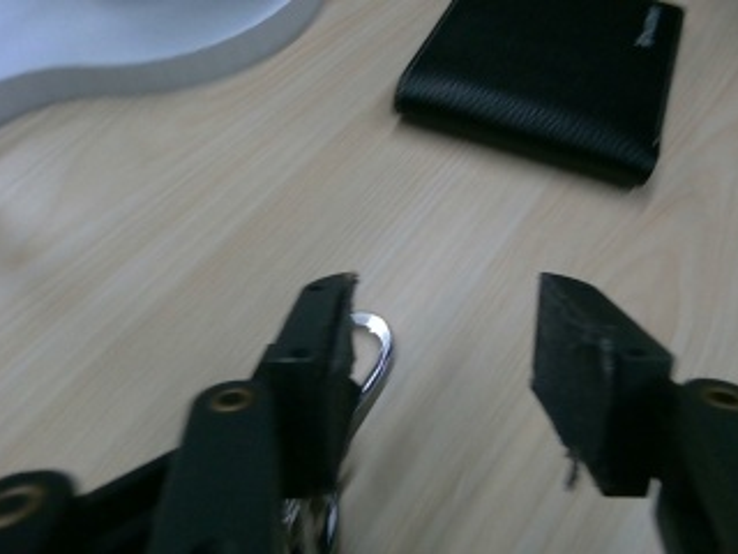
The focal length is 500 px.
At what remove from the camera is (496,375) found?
14.7 cm

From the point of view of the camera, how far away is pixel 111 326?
6.45 inches

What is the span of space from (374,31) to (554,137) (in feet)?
0.346

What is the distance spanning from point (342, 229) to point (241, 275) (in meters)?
0.038

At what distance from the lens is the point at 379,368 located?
149mm

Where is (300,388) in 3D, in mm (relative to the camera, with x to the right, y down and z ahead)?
(-10, 17, 76)

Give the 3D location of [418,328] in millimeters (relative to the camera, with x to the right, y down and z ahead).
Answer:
(16, 16, 156)

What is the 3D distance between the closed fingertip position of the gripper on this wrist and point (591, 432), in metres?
0.044

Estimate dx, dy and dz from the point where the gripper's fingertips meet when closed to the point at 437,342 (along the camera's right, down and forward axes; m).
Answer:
(0.003, 0.013, 0.041)

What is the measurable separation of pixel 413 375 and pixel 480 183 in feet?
0.255

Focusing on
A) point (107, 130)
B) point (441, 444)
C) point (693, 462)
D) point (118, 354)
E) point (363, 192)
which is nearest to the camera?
point (693, 462)

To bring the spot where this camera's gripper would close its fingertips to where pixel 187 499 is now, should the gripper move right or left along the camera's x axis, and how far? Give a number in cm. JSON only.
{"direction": "left", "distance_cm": 3.8}

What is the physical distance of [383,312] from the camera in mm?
160

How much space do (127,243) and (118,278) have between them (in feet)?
0.045

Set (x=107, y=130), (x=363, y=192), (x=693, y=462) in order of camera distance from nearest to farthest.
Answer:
(x=693, y=462) → (x=363, y=192) → (x=107, y=130)

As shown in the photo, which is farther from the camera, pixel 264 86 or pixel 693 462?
pixel 264 86

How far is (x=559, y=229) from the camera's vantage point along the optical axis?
0.171 m

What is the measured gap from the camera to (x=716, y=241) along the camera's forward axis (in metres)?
0.164

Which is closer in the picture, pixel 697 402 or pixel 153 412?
pixel 697 402

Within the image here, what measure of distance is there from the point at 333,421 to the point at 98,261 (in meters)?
0.133

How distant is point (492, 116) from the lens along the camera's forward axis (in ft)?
0.599

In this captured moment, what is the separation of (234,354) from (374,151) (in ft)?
0.303

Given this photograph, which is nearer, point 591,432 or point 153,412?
point 591,432

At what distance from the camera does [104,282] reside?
0.172m

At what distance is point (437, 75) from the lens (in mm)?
193

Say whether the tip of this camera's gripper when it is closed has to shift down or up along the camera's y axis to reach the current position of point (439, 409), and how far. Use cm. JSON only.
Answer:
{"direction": "down", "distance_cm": 3.1}

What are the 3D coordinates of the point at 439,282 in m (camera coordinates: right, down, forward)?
(0.023, 0.002, 0.164)
